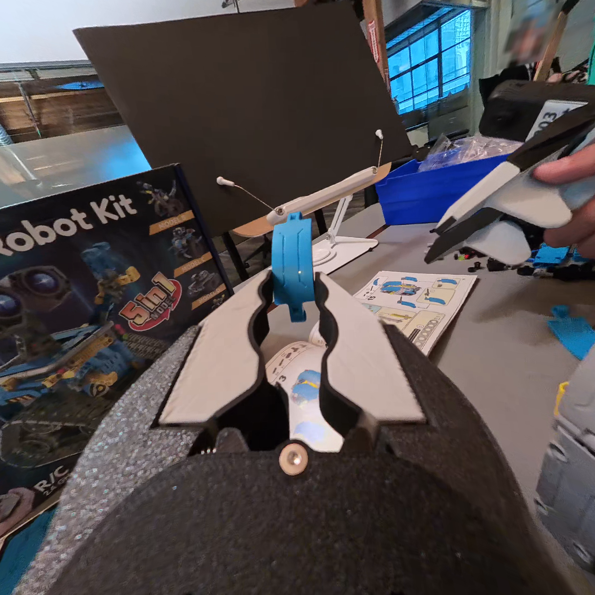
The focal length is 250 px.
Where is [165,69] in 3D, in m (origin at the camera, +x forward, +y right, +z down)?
(0.328, -0.173, -0.300)

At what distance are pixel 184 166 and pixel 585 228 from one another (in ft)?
1.334

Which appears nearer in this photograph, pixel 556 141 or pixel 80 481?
pixel 80 481

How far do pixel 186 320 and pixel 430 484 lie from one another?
280 mm

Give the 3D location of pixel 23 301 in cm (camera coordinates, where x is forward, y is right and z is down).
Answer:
(18.8, -20.6, 0.3)

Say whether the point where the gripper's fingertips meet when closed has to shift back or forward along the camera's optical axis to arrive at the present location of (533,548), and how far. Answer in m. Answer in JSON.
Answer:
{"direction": "back", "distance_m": 0.109}

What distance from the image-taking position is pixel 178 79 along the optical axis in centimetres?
33.2

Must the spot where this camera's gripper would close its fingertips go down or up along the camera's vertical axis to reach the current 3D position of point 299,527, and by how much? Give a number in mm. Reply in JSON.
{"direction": "down", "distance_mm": 54}

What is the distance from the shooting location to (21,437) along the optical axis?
0.667 ft

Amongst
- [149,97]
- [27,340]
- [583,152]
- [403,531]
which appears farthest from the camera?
[149,97]

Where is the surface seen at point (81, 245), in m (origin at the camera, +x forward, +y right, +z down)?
(0.205, -0.177, -0.042)

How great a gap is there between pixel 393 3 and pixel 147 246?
6.418 meters

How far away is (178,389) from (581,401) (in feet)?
0.422

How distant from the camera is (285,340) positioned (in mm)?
321

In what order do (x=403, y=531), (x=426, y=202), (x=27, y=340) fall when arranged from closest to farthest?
(x=403, y=531), (x=27, y=340), (x=426, y=202)

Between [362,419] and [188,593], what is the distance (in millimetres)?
45

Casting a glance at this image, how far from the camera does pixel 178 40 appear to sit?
33.6 cm

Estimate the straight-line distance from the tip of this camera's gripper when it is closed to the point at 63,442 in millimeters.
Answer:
265

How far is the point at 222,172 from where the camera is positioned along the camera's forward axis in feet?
1.127

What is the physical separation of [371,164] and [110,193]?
1.285ft

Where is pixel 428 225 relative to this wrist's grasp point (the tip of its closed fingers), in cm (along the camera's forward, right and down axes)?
(35.3, 26.5, -13.2)

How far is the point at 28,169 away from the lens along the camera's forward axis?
2688 millimetres

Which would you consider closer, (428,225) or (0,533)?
(0,533)

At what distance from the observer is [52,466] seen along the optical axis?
0.222m

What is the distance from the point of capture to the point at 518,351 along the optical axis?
0.679ft

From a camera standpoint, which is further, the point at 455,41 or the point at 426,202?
the point at 455,41

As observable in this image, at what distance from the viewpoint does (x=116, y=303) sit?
23.1cm
